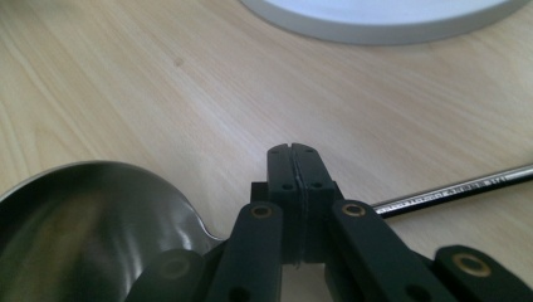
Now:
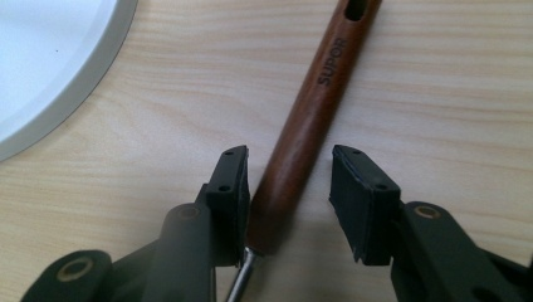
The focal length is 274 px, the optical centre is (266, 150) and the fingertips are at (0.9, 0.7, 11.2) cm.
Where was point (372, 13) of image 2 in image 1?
out of view
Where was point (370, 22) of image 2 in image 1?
out of view
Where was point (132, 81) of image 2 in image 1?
[525, 43]
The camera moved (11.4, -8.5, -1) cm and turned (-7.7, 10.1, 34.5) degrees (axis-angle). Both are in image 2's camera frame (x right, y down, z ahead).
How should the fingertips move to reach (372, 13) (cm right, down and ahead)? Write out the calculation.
Same point in image 1: out of view, so can't triangulate
Depth ≈ 9.9 cm
Right of the camera = (x - centre x) * depth / focal length = (372 - 266) * 9.9 / 274 = 3.8 cm
Down from the camera = (y - centre y) * depth / focal length = (13 - 150) * 9.9 / 274 = -5.0 cm
Offset = (right, down, depth) - fingertips = (3.8, -5.0, 9.9) - (0.9, 0.7, 11.2) = (2.9, -5.7, -1.3) cm
Would closing now pinch that exact spot? no
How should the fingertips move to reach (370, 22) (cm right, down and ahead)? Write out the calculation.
Same point in image 1: out of view, so can't triangulate
Depth ≈ 9.9 cm
Right of the camera = (x - centre x) * depth / focal length = (370 - 266) * 9.9 / 274 = 3.8 cm
Down from the camera = (y - centre y) * depth / focal length = (22 - 150) * 9.9 / 274 = -4.6 cm
Offset = (right, down, depth) - fingertips = (3.8, -4.6, 9.9) - (0.9, 0.7, 11.2) = (2.9, -5.3, -1.3) cm
Would closing now pinch that exact spot? no
